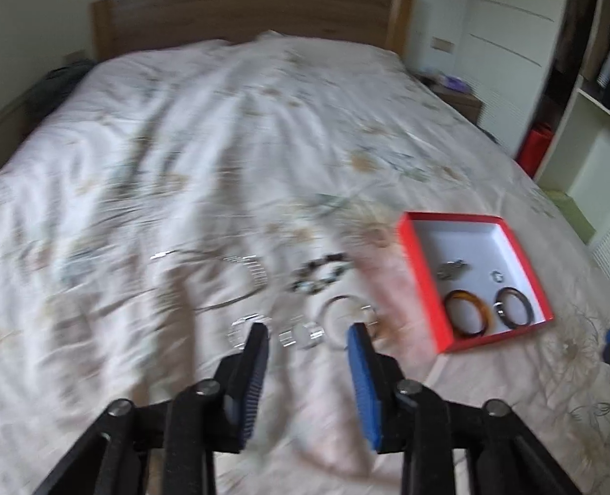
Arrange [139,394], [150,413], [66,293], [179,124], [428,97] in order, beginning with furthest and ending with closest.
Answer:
[428,97], [179,124], [66,293], [139,394], [150,413]

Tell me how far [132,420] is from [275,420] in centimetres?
24.0

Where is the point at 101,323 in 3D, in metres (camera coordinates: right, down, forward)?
(-0.252, 0.092, 0.299)

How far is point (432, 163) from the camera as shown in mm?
608

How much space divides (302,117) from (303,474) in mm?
730

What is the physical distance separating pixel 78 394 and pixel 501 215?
2.365 feet

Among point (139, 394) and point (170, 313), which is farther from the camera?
point (170, 313)

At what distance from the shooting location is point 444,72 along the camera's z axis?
5.636 feet

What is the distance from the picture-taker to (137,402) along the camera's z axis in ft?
0.778

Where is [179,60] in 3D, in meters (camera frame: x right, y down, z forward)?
(-0.545, -0.808, 1.024)

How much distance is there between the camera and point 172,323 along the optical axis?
310 millimetres

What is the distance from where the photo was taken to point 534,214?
0.502 m

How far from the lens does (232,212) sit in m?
0.438

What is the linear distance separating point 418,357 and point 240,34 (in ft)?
5.648

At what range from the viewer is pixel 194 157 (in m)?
0.552

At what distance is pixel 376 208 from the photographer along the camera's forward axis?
1.567 ft

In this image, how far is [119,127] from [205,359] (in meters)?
0.698

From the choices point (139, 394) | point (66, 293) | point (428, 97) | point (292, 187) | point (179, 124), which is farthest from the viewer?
point (428, 97)

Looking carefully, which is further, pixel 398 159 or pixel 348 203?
pixel 398 159

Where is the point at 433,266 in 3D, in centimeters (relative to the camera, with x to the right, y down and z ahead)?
(18.6, 2.8, 40.3)

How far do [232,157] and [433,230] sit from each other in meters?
0.380

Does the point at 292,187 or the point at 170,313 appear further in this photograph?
the point at 292,187

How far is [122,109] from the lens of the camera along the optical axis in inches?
30.25
